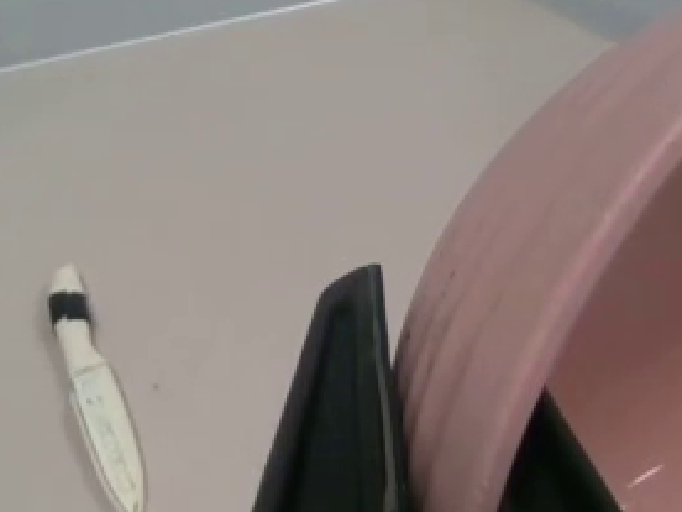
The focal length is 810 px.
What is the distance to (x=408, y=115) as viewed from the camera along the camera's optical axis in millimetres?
750

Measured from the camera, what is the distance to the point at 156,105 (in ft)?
2.44

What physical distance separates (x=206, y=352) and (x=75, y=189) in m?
0.22

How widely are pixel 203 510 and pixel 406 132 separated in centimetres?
42.4

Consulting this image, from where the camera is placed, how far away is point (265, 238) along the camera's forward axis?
58.4cm

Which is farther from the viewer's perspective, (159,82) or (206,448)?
(159,82)

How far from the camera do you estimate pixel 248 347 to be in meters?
0.49

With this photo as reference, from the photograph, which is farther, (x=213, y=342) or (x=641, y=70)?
(x=213, y=342)

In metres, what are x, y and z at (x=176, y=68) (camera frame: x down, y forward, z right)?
(-0.179, 0.801, -0.160)

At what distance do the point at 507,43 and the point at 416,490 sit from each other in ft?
2.79

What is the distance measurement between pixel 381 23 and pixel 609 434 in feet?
2.60

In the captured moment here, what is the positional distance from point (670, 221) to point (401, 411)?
0.07m

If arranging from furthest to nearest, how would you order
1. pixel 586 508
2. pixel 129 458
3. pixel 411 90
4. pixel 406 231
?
pixel 411 90 → pixel 406 231 → pixel 129 458 → pixel 586 508

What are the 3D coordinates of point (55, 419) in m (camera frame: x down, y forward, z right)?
(0.090, 0.438, -0.158)

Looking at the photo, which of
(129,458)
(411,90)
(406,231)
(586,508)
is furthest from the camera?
(411,90)

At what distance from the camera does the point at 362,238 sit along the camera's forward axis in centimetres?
58.9

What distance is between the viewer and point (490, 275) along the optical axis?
0.08 metres

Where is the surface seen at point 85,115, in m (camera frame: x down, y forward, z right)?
(-0.122, 0.724, -0.225)

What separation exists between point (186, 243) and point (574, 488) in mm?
517

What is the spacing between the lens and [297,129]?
717mm

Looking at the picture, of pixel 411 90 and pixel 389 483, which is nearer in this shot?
pixel 389 483

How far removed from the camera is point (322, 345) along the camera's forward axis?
0.10 m

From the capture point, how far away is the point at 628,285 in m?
0.14
